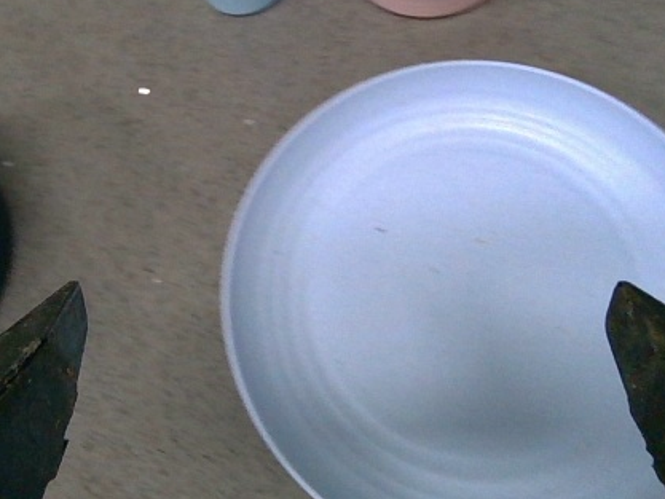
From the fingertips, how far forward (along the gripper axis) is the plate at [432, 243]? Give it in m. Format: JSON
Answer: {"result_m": 0.166}
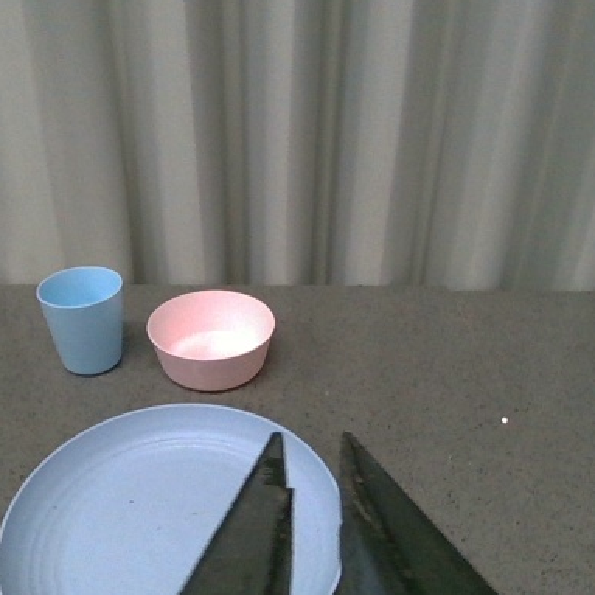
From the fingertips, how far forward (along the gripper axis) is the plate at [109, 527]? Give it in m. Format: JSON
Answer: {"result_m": 0.212}
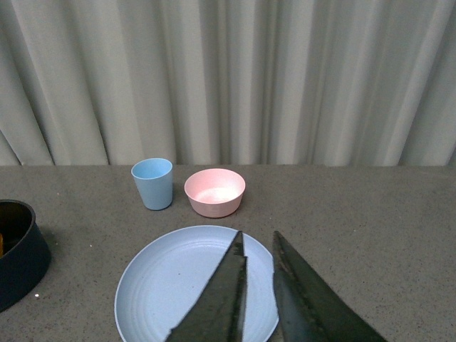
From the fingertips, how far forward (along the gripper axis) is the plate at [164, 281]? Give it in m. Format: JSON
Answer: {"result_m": 0.201}
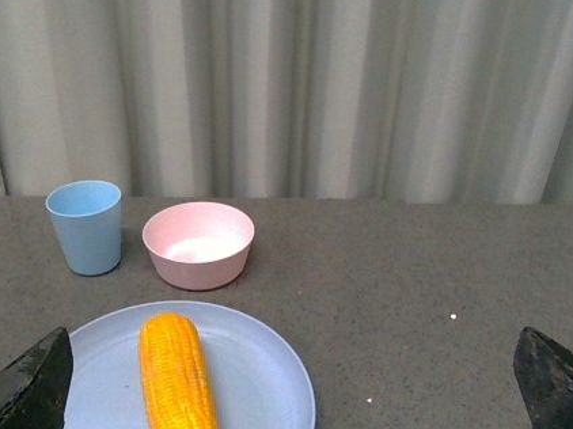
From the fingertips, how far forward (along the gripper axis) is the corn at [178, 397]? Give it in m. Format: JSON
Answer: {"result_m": 0.191}
